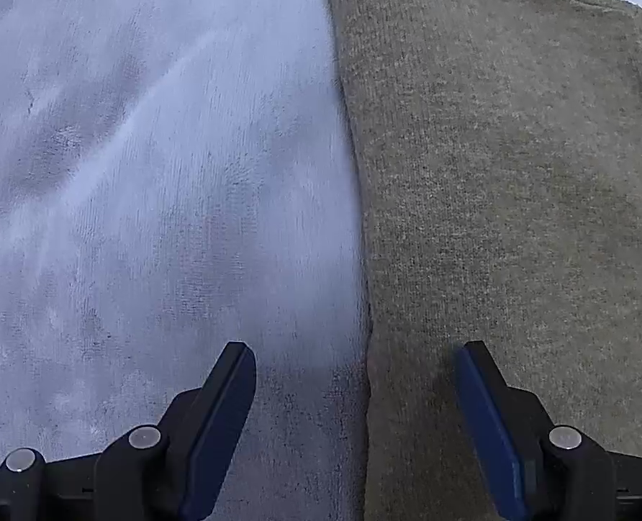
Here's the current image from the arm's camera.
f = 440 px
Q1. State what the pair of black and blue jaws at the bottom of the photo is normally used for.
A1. They are used for gripping and picking up objects.

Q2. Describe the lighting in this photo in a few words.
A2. Soft and fairly dim

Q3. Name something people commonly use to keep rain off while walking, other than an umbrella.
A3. A raincoat

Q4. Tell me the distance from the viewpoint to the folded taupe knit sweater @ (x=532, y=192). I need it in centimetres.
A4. 13.7cm

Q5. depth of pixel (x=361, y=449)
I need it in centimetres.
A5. 16.3cm

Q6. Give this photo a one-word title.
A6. Fabrics

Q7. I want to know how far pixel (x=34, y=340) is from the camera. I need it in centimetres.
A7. 15.8cm

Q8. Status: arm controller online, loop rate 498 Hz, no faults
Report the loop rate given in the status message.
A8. 498 Hz

